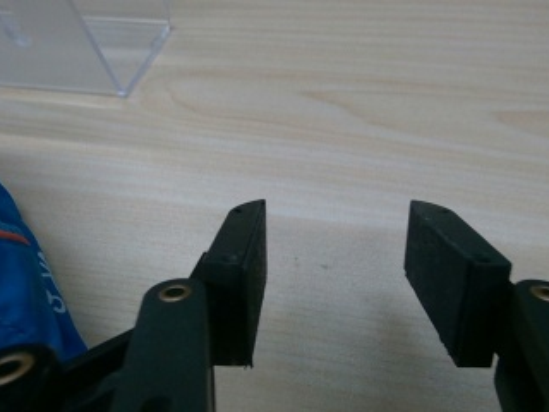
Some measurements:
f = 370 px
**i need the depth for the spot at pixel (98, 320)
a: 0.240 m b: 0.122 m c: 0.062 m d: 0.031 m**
b: 0.122 m

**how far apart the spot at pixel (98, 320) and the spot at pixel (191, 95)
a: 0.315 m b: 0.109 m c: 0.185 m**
b: 0.109 m

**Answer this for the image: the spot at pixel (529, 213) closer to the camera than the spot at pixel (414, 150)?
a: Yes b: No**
a: Yes

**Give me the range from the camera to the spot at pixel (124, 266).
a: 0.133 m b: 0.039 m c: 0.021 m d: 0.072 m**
a: 0.133 m

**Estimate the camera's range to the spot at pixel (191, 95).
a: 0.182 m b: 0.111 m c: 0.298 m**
a: 0.182 m

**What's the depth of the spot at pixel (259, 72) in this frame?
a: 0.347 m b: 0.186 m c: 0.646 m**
b: 0.186 m

